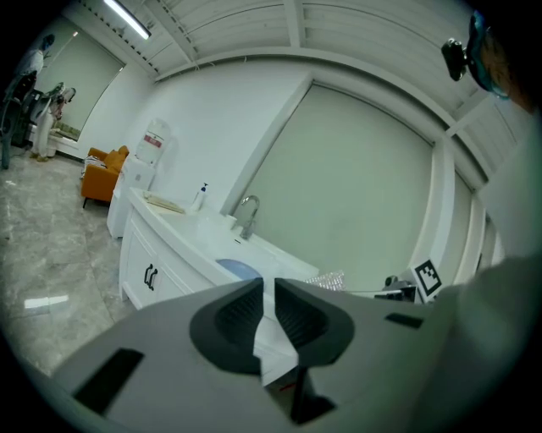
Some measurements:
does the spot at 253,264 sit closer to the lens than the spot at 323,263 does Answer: yes
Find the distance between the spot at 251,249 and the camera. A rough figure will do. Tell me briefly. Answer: Roughly 0.71 m.
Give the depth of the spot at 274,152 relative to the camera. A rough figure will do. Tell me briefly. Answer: The camera is 1.02 m from the spot at 274,152.
